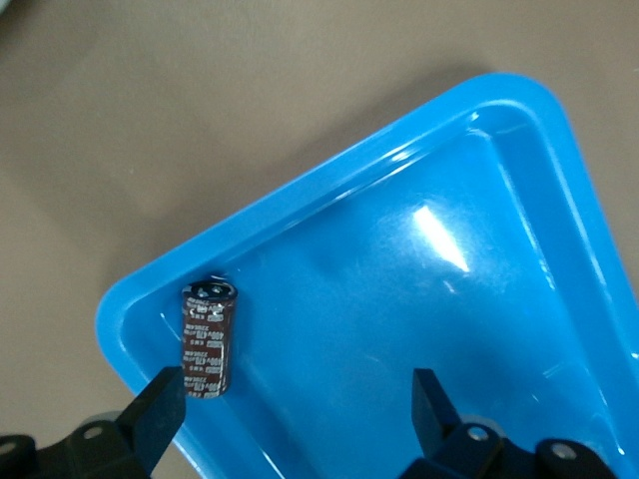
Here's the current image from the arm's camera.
In camera coordinates, point (18, 66) has a depth of 7.8 inches.
From the look of it, the electrolytic capacitor @ (207, 338) is 8.1 inches from the camera.
In this image, point (179, 229) is behind point (568, 173) by roughly 1.5 inches.
The camera is separated from point (65, 222) by 8.6 inches.
The camera sees point (309, 222) at a depth of 8.5 inches.
The distance between the camera and point (68, 371) comes out to 9.6 inches.
A straight line from point (568, 173) to the electrolytic capacitor @ (207, 338) would be 7.8 inches long.
The range from the camera to point (619, 209) is 8.6 inches.
